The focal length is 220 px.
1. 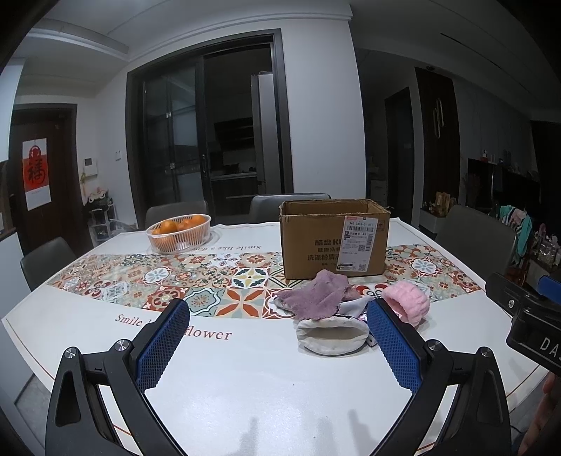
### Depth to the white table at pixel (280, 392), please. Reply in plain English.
Seen from the camera, the white table at pixel (280, 392) lies at a depth of 22.3 cm.

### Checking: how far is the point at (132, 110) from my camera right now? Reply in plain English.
In this image, the depth of the point at (132, 110) is roughly 146.8 cm.

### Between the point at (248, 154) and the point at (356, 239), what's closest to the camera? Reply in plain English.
Looking at the point at (248, 154) and the point at (356, 239), what sits nearer the lens is the point at (356, 239).

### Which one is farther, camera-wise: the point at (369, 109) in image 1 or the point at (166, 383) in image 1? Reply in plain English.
From the camera's viewpoint, the farther of the point at (369, 109) in image 1 and the point at (166, 383) in image 1 is the point at (369, 109) in image 1.

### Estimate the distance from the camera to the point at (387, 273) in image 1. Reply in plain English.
The range from the camera to the point at (387, 273) in image 1 is 46.3 cm.

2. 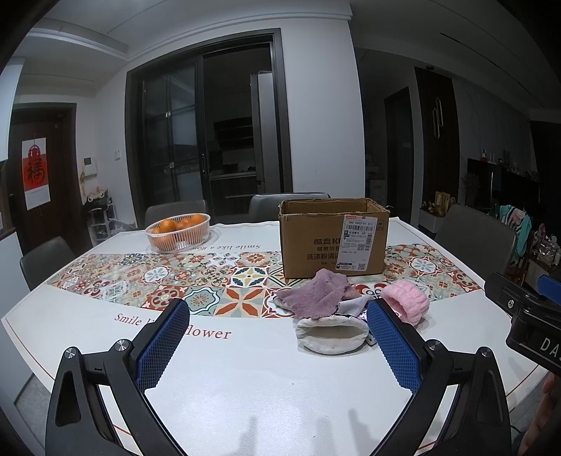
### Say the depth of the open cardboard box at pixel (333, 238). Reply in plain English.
From where the picture was taken, the open cardboard box at pixel (333, 238) is about 43.4 cm away.

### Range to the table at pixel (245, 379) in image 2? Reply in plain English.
The table at pixel (245, 379) in image 2 has a depth from the camera of 24.3 cm.

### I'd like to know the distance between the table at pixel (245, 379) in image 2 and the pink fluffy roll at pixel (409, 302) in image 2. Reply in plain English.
Measured in 3D, the distance from the table at pixel (245, 379) in image 2 to the pink fluffy roll at pixel (409, 302) in image 2 is 26.7 cm.

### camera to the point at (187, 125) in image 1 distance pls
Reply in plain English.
The range from the camera to the point at (187, 125) in image 1 is 161.6 cm.

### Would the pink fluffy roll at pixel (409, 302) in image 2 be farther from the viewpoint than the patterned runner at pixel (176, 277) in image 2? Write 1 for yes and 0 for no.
0

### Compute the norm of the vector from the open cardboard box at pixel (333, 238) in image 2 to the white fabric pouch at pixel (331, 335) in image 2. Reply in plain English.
The open cardboard box at pixel (333, 238) in image 2 and the white fabric pouch at pixel (331, 335) in image 2 are 20.9 cm apart.

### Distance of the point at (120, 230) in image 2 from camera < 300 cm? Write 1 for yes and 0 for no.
1

